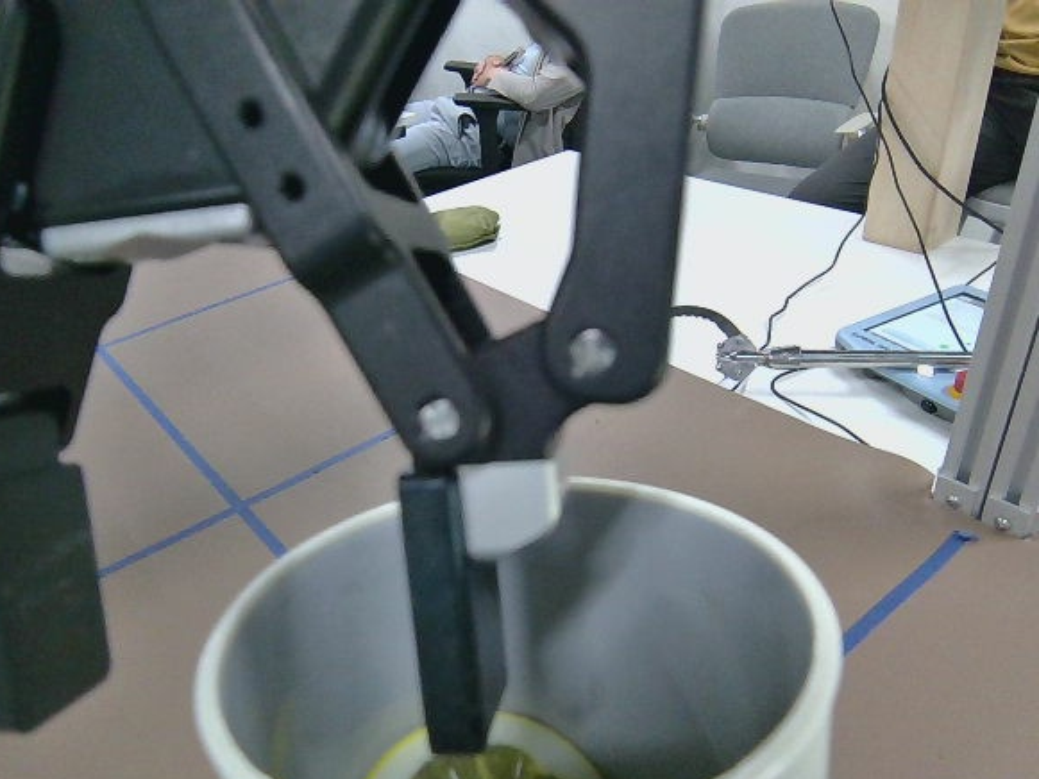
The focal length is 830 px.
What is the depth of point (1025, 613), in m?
0.492
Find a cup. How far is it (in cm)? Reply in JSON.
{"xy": [675, 638], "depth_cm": 14.1}
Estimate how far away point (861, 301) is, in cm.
105.4
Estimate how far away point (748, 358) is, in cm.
89.2
